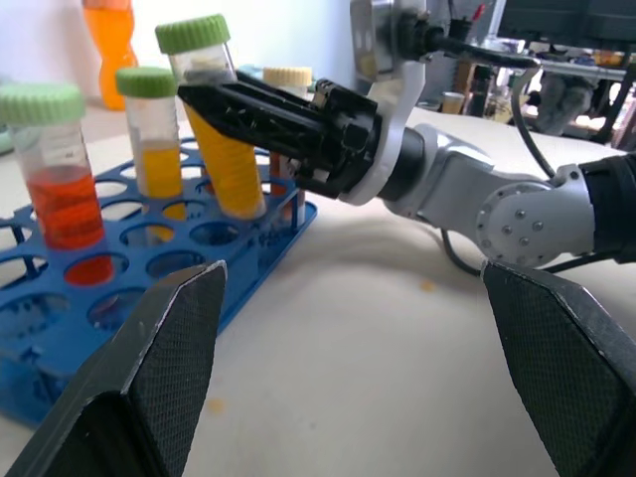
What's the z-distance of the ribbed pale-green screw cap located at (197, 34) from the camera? roughly 18.0cm
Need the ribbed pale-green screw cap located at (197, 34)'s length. roughly 3.3cm
